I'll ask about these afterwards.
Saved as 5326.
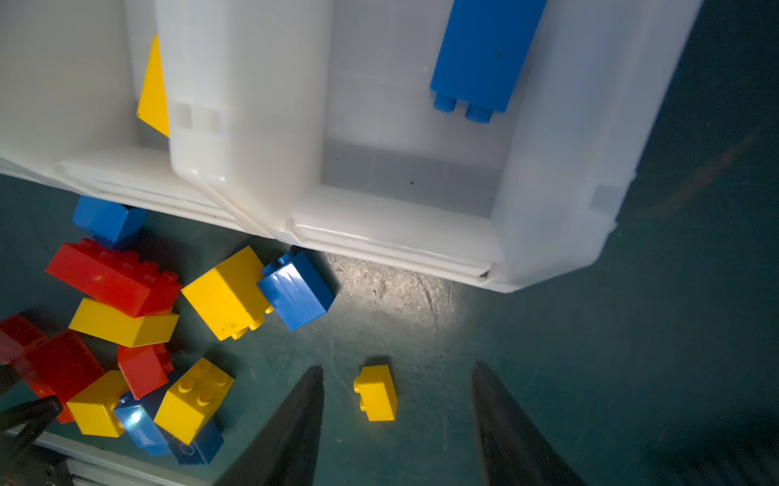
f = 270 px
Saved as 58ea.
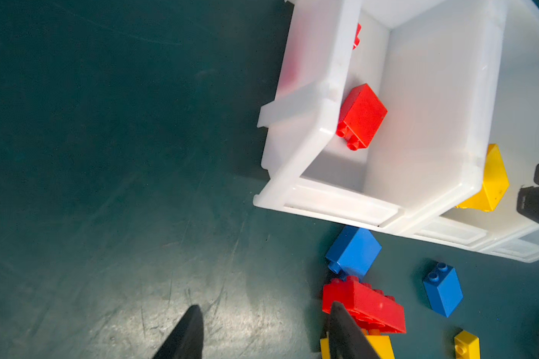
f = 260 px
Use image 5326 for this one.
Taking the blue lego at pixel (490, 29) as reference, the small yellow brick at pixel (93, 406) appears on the left side in the photo.
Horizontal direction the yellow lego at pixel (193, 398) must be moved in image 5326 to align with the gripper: right.
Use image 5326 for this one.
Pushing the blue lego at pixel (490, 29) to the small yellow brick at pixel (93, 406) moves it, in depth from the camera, farther
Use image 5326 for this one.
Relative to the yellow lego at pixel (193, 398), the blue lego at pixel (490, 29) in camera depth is closer.
